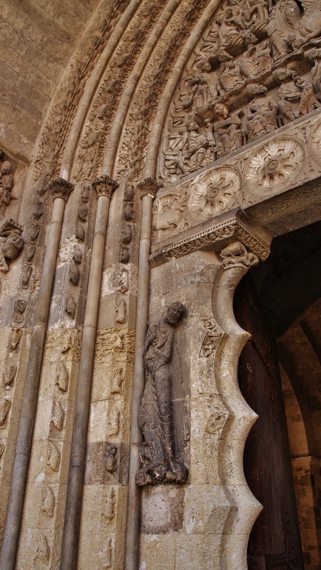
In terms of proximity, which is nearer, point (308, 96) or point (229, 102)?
point (308, 96)

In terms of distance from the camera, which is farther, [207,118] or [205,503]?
[207,118]

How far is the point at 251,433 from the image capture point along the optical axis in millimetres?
4414

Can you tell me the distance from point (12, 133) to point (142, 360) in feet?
12.4

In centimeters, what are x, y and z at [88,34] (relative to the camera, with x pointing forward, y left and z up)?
(659, 100, 351)

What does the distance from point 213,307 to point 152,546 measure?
2067 millimetres

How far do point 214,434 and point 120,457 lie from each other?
920mm

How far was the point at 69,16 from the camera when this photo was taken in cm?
659

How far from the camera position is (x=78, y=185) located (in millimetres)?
5798

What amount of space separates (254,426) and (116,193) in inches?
121

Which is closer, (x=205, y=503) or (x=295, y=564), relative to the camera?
(x=205, y=503)

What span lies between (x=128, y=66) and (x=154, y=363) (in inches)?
168

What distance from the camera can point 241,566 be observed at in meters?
3.40

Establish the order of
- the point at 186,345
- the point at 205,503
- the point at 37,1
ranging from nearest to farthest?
1. the point at 205,503
2. the point at 186,345
3. the point at 37,1

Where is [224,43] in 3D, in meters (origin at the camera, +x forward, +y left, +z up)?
(6.00, -0.81, 3.09)

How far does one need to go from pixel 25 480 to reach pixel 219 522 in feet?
6.12

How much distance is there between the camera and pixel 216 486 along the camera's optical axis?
3.60 m

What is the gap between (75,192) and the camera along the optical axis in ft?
18.9

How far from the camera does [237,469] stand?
12.1 feet

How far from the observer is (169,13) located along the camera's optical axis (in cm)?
644

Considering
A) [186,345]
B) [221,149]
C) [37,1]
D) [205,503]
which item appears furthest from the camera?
[37,1]

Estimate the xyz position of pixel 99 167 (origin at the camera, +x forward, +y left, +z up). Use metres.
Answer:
(5.93, 0.77, 1.49)

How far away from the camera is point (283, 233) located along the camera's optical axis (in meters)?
4.86
